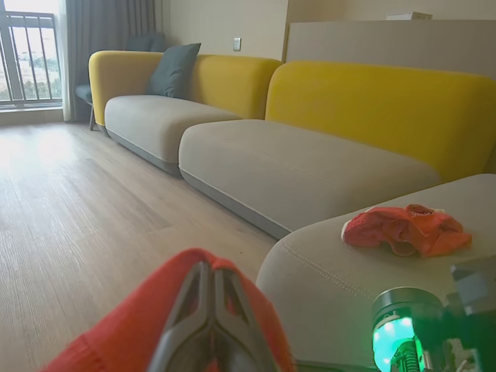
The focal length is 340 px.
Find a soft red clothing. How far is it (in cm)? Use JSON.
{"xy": [420, 231], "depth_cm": 60.7}
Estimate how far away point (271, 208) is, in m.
1.345
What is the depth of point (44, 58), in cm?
346.1
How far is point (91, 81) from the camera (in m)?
2.822
